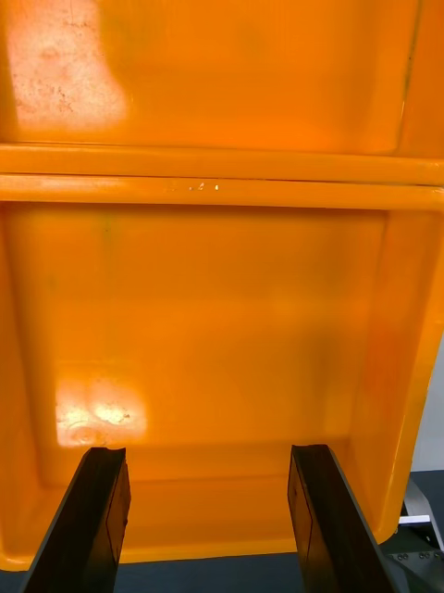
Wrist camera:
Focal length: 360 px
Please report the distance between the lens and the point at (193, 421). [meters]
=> 0.336 meters.
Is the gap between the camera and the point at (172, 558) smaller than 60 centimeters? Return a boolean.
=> True
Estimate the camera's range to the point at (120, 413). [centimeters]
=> 32.7 centimeters.
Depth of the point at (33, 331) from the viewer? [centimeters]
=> 29.7 centimeters.
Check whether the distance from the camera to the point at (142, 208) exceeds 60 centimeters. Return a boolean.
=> False
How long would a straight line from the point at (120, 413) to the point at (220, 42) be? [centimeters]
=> 30.6 centimeters.
